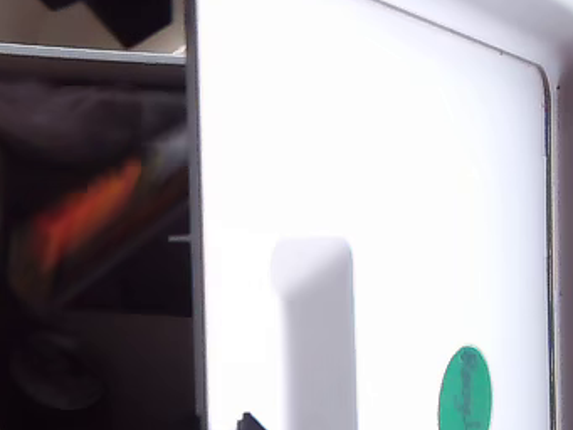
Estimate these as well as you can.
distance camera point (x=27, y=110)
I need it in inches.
11.4
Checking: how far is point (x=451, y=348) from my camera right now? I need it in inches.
8.7
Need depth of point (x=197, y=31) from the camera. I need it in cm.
12.2
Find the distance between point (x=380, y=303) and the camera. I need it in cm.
19.7
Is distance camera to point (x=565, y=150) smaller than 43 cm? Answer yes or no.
yes
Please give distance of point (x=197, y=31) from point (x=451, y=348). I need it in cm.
13.4
